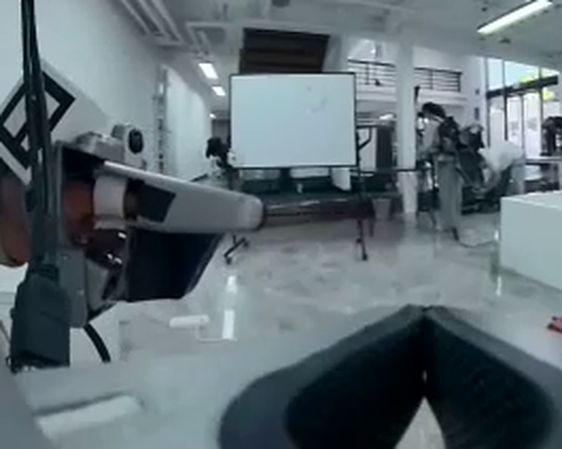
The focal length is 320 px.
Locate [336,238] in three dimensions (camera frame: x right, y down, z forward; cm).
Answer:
(59.3, 16.2, 361.8)

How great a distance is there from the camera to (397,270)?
2521 mm

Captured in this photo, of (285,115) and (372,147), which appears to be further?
(372,147)

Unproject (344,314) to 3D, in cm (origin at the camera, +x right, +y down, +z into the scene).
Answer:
(35.8, 55.6, 198.1)

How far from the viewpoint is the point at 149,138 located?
5019 mm

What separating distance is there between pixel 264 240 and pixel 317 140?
1.379 m

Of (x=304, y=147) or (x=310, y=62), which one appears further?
(x=310, y=62)

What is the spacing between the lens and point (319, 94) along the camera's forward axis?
113.60 inches

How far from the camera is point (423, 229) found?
3.512 meters

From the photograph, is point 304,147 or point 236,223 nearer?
point 236,223

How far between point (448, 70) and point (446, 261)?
343.4 centimetres

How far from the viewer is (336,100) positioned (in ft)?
9.400

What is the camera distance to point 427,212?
4.297 meters

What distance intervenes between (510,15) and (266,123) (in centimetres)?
298.5

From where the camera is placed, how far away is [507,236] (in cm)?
205.6

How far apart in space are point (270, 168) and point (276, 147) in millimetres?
209

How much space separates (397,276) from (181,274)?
7.814ft

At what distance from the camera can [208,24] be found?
3867 millimetres

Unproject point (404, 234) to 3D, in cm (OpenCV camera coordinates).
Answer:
(134.8, 14.5, 348.1)

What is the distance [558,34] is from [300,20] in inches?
153.87

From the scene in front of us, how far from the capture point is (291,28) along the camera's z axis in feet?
12.898
